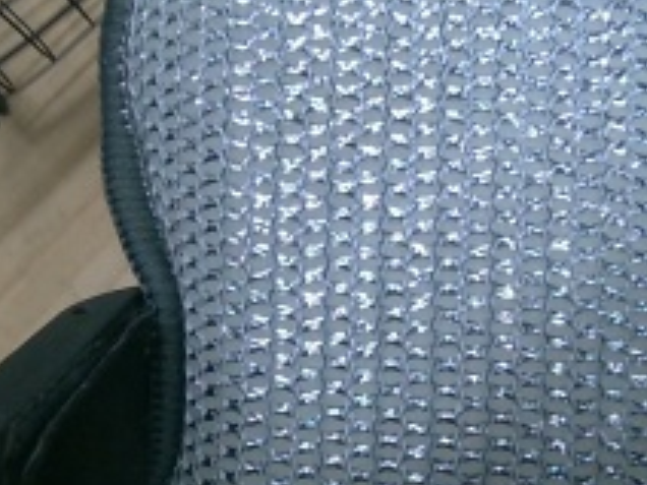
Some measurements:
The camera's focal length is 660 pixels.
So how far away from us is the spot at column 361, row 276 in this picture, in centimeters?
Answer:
7.8
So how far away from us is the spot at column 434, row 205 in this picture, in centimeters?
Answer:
7.8
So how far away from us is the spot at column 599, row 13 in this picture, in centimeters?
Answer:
7.9
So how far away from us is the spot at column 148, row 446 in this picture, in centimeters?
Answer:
8.3
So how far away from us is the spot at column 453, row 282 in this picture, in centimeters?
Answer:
7.8
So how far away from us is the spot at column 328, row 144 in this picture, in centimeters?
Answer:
8.0
